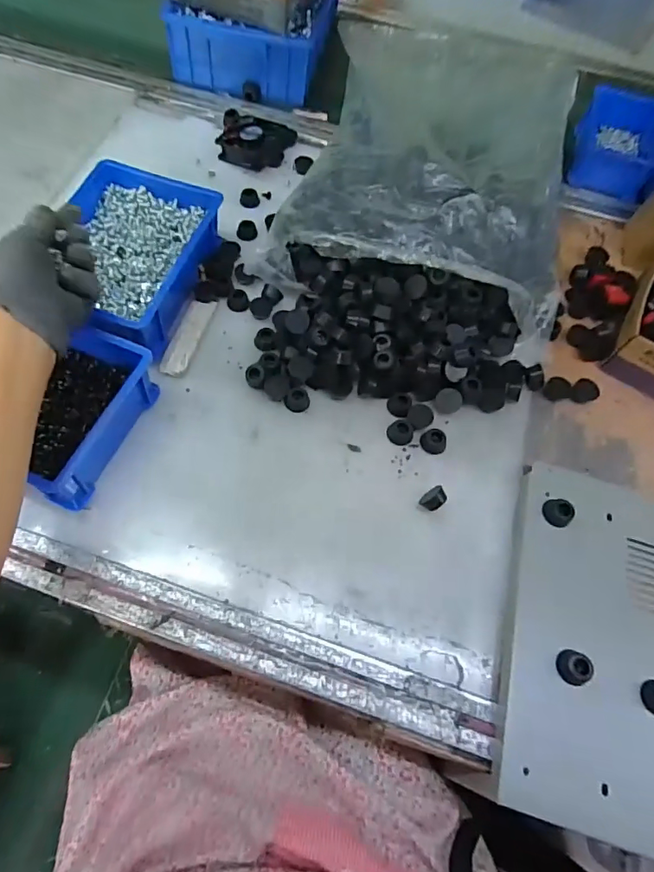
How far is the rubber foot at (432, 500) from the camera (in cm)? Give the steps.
Edges: (420, 506), (442, 487)
True span ≈ 2.7 cm
Span in pixels = √((442 - 420)² + (506 - 487)²) = 29 px
Focal length ≈ 490 px
Depth = focal length × true span / span in pixels = 490 × 2.7 / 29 = 45.6 cm
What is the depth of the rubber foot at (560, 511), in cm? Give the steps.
Edges: (541, 513), (575, 513)
True span ≈ 2.9 cm
Span in pixels = 575 - 541 = 34 px
Depth = focal length × true span / span in pixels = 490 × 2.9 / 34 = 41.8 cm
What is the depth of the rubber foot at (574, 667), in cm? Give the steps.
Edges: (555, 667), (594, 667)
True span ≈ 3.0 cm
Span in pixels = 594 - 555 = 39 px
Depth = focal length × true span / span in pixels = 490 × 3.0 / 39 = 37.7 cm
